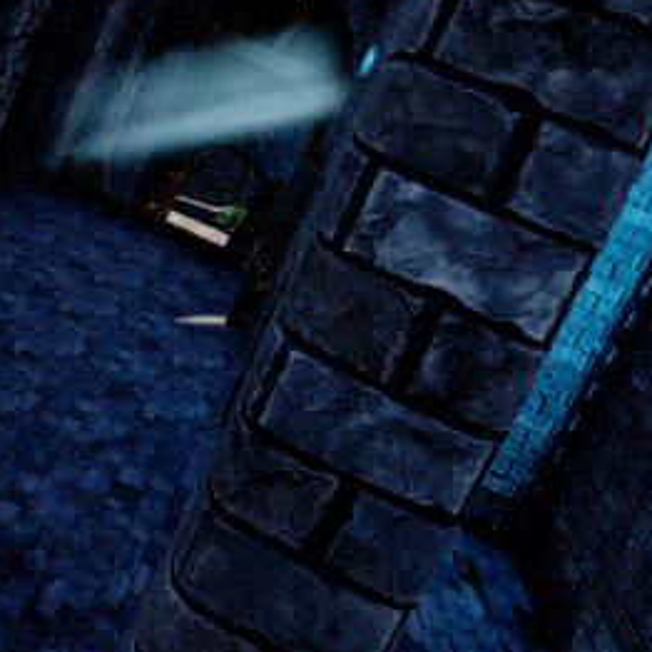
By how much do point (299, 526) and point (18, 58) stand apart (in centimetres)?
994

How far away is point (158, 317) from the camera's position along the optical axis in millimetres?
10661

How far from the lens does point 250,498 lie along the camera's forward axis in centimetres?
176

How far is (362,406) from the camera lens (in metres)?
1.69

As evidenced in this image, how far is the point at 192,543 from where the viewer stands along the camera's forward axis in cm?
183

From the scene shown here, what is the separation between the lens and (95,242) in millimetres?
12245

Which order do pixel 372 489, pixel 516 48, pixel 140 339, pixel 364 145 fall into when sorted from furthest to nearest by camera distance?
1. pixel 140 339
2. pixel 372 489
3. pixel 364 145
4. pixel 516 48

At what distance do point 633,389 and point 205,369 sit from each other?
15.0 ft

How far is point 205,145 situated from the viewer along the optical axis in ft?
84.0

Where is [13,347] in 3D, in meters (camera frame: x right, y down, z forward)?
(-3.20, 0.21, 7.97)

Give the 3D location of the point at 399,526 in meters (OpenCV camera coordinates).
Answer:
(0.13, 0.38, 1.76)

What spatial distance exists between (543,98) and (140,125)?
22265 mm

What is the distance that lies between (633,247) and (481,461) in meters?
7.36

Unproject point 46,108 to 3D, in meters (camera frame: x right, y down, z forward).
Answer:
(-4.68, -3.60, 12.37)

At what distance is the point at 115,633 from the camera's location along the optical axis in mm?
5437

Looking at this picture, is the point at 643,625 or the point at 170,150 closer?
the point at 643,625

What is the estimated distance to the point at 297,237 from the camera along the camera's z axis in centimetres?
1011

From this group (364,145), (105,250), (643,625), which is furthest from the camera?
(105,250)

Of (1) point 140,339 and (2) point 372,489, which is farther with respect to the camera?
(1) point 140,339

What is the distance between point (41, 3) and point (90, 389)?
17.7 ft

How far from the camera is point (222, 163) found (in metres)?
47.5

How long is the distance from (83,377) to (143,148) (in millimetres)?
15685

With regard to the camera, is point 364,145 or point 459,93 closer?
point 459,93
